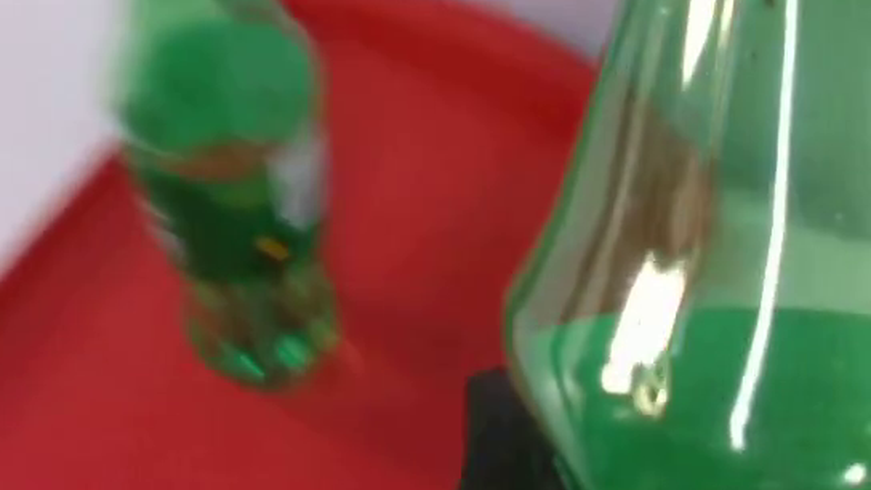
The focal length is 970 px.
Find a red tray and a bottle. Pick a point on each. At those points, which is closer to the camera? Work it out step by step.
Red tray: pixel (64, 410), depth ≈ 40.1 cm
Bottle: pixel (218, 101), depth ≈ 26.4 cm
Depths: 26.4 < 40.1
Answer: bottle
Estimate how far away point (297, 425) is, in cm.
39.7
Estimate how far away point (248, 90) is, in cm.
26.4
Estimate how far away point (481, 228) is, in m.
0.452
